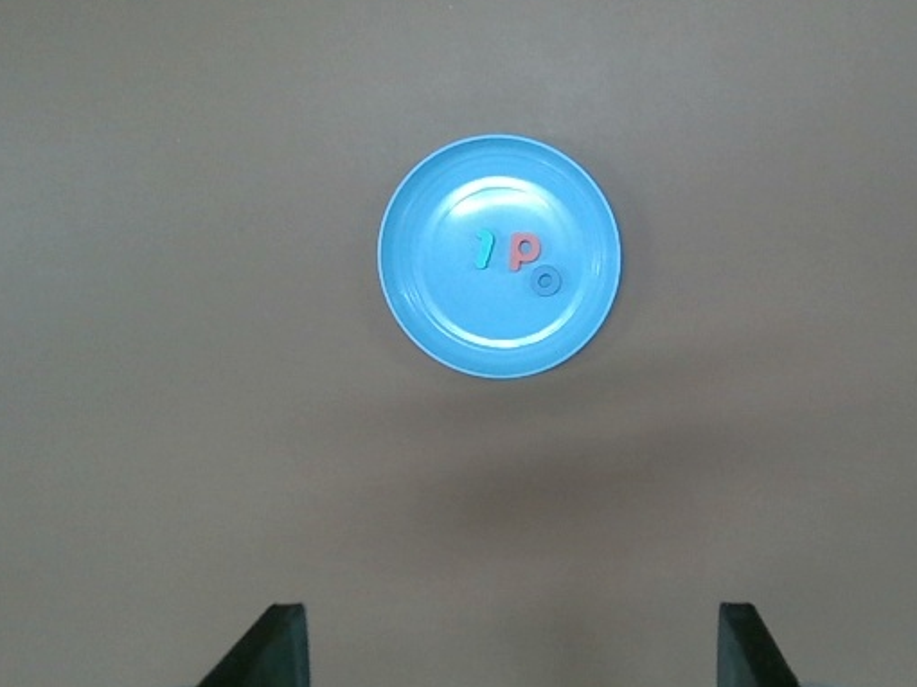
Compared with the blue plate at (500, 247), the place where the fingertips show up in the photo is lower.
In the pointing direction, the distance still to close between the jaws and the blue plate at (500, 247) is 16.9 inches.
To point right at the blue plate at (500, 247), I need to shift 1.6 inches to the left and 4.5 inches up.
